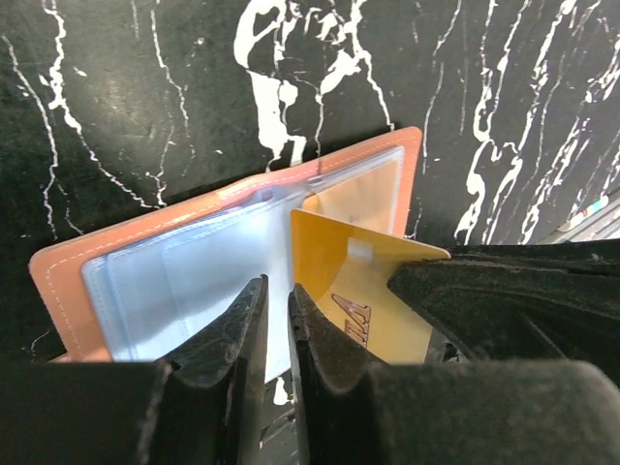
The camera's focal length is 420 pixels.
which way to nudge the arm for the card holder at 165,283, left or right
Left.
